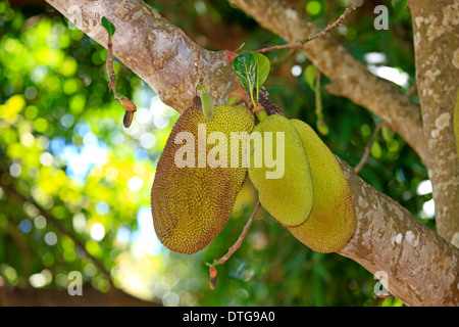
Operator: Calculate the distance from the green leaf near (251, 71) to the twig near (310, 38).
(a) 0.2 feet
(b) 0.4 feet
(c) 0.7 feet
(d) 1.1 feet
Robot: (c)
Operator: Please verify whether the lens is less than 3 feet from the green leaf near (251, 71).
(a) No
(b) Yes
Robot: (a)
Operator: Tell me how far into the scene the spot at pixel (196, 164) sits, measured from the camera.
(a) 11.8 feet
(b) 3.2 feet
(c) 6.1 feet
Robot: (c)
